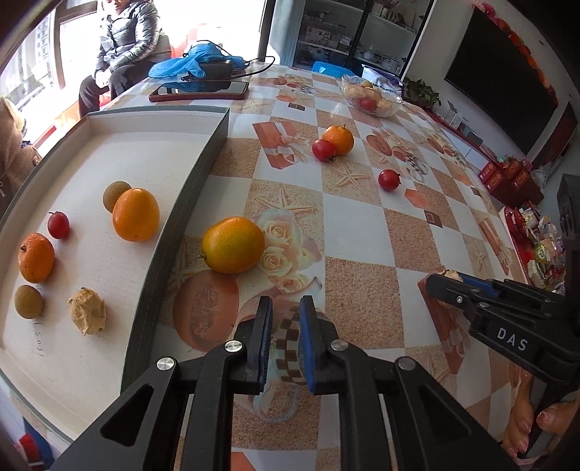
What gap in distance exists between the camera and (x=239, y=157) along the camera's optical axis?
19.9cm

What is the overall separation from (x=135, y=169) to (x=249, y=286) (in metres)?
0.157

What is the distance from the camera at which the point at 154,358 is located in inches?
4.01

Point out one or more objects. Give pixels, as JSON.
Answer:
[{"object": "small red fruit", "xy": [58, 225]}]

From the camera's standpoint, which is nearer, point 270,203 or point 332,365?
point 332,365

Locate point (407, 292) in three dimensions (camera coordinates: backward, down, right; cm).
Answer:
(-15.6, 3.6, 9.8)

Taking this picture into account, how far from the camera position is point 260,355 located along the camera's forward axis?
0.074 m

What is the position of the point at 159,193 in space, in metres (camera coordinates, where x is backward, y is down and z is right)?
(-0.158, -0.044, -0.103)

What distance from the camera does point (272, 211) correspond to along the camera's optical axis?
0.171 m

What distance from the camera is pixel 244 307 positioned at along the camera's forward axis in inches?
5.09

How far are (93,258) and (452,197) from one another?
41.5 cm

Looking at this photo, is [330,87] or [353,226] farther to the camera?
[330,87]

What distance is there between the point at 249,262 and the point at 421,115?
0.628 m

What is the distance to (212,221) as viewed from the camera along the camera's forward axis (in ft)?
0.514

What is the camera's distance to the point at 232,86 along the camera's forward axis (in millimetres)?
287

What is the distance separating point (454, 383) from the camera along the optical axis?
0.118 metres

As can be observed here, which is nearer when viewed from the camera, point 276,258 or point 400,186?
point 276,258

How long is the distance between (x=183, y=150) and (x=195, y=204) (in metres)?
0.075
